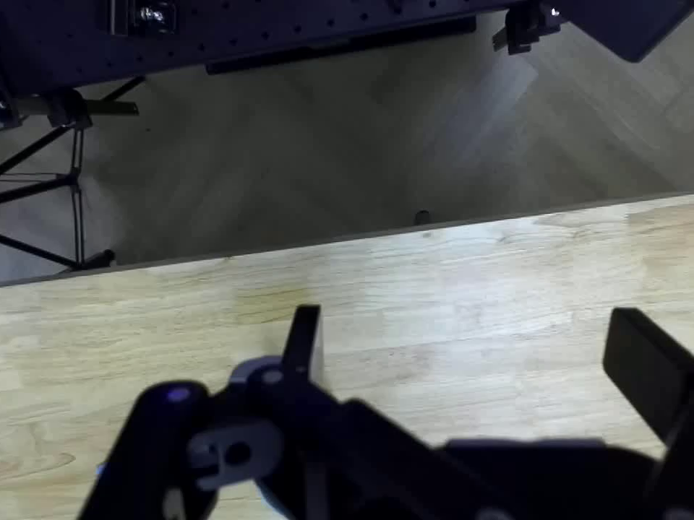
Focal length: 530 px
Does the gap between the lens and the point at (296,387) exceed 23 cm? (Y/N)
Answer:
N
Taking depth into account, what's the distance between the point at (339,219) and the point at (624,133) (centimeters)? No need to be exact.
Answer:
Close to 75 cm.
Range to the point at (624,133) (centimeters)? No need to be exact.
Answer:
I'd say 130 cm.
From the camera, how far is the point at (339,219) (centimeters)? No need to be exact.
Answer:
It's 142 cm away.
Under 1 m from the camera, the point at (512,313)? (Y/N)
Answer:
Y
